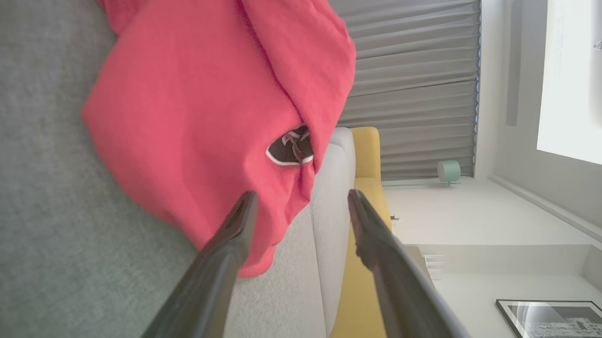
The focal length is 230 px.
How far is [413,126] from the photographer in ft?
11.020

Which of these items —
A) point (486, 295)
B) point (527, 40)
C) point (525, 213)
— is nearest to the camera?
point (486, 295)

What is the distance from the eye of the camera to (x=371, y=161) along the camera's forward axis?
2.777 meters

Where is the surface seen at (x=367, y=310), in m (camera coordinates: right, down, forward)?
(0.278, 0.551, 0.954)

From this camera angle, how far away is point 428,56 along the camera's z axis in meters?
3.070

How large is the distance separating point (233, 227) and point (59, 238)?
68 mm

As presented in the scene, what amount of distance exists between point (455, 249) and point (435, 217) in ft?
1.760

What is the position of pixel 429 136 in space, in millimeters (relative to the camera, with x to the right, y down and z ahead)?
(1886, -634, 3351)

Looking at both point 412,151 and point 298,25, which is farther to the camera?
point 412,151

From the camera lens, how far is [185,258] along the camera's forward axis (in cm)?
13.5

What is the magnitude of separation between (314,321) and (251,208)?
41.6 centimetres

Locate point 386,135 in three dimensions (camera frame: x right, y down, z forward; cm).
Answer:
(129.5, -66.1, 347.7)

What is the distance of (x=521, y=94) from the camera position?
260.0cm

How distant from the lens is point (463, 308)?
1.546 meters

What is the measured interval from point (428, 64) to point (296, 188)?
3.778 m

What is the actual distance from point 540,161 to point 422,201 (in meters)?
1.294

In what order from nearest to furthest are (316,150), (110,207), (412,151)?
1. (110,207)
2. (316,150)
3. (412,151)

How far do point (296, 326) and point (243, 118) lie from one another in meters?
0.290

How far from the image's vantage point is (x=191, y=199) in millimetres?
104

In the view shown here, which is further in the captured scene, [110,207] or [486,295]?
[486,295]

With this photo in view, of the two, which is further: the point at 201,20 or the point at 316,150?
the point at 316,150

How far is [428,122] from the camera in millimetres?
3299

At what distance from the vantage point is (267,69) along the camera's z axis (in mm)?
116
